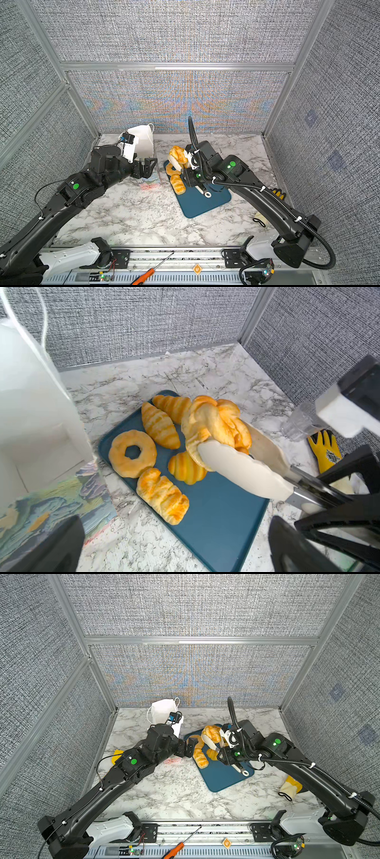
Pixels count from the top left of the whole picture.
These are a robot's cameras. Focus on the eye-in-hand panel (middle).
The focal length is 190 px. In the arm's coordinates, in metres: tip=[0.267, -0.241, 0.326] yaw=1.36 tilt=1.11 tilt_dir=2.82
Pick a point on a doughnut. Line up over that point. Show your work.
Doughnut: at (132, 453)
Going straight down, the gripper lands at: (136, 557)
Offset right in the picture ~ -0.029 m
Offset up in the picture ~ 0.184 m
Picture right, in the arm's axes = (cos(yaw), sin(yaw)) = (cos(1.36), sin(1.36)) = (0.209, 0.978)
Picture up, in the arm's axes = (-sin(yaw), cos(yaw)) = (-0.978, 0.209)
Move = offset right * picture right + offset up * picture up = -0.029 * (0.209, 0.978) + 0.184 * (-0.978, 0.209) = (-0.186, 0.010) m
Goal = tip + move = (0.267, -0.241) + (-0.186, 0.010) = (0.081, -0.231) m
Length of the move = sqrt((-0.186)**2 + 0.010**2) = 0.186 m
Lined up before moving (within 0.02 m)? 0.186 >= 0.02, so no
